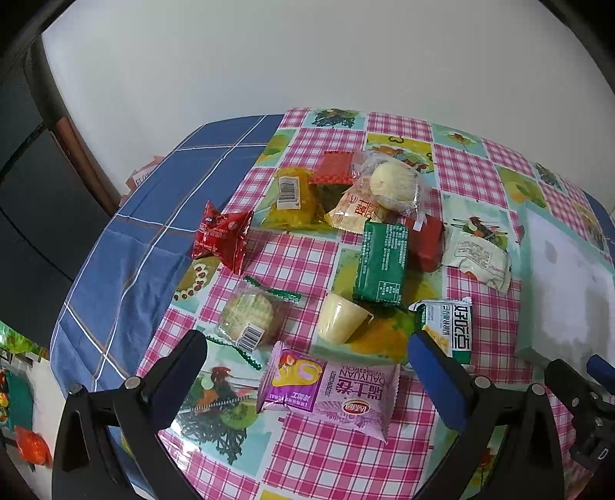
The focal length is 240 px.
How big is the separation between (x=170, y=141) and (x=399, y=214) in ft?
2.459

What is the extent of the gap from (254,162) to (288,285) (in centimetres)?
24.5

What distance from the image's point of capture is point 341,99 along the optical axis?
39.9 centimetres

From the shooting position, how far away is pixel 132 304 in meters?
0.243

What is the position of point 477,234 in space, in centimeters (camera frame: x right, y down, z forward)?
(21.5, -3.8, 23.9)

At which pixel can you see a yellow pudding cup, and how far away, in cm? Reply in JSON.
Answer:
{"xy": [340, 319], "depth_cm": 17.7}

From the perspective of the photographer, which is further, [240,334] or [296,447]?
[240,334]

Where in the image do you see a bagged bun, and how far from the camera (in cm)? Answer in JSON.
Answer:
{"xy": [394, 185], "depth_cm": 21.4}

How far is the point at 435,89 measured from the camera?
0.307 m

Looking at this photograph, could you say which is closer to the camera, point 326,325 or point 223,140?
point 326,325

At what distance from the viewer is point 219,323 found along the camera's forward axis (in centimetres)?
19.9

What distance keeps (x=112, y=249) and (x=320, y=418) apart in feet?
1.337

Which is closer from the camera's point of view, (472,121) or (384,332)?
(384,332)

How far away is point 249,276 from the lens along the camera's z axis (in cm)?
23.7

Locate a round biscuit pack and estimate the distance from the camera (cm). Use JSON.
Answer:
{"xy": [248, 315], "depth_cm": 19.9}

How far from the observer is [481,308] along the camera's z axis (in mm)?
191

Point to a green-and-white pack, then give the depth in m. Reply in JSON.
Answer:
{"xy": [450, 327], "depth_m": 0.165}

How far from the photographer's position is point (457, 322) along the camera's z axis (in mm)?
166

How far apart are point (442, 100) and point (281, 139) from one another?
33.0cm

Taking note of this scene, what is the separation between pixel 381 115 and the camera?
1.236 ft

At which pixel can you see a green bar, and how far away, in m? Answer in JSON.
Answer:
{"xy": [383, 264], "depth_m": 0.195}

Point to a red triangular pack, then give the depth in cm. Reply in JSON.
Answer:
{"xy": [223, 239], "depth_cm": 23.2}

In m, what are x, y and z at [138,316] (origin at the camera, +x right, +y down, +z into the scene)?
(-0.206, 0.064, 0.233)
